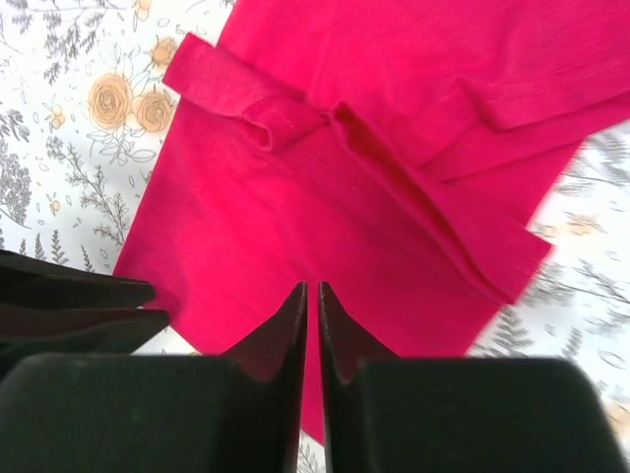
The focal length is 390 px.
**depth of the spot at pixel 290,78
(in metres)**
0.218

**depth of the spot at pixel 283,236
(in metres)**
0.224

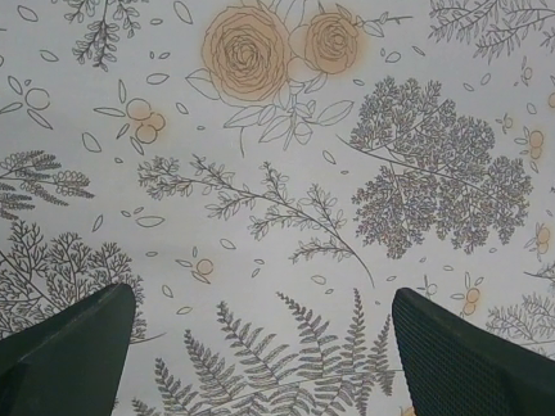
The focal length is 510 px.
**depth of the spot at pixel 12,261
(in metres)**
0.188

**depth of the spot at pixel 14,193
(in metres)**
0.186

